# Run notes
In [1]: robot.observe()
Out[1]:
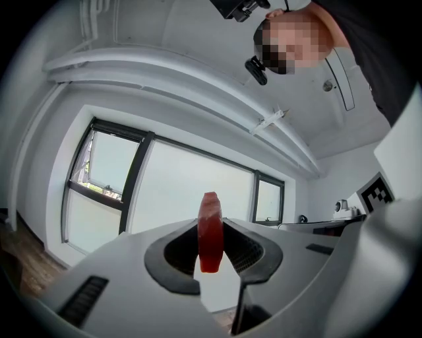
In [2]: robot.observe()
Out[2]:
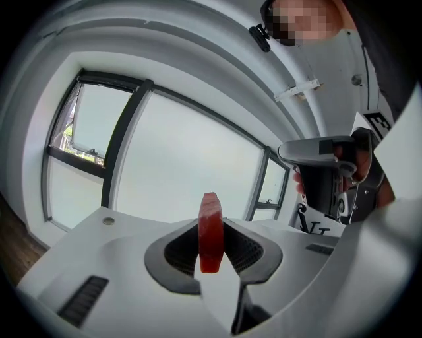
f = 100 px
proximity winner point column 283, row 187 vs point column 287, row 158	point column 287, row 158
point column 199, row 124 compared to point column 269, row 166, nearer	point column 199, row 124
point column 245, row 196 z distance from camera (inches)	52.4
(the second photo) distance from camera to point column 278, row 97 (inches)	26.9
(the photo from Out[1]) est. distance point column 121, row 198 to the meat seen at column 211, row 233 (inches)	46.1
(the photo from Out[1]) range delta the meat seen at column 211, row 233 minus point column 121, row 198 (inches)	-28.0
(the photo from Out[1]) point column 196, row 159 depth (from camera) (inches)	50.6
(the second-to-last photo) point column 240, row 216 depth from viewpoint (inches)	54.9
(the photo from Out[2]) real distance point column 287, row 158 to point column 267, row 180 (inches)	61.7
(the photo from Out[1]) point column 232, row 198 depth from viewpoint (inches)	55.0
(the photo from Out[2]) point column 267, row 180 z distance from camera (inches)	57.5
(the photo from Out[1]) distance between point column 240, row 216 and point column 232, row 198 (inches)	12.3
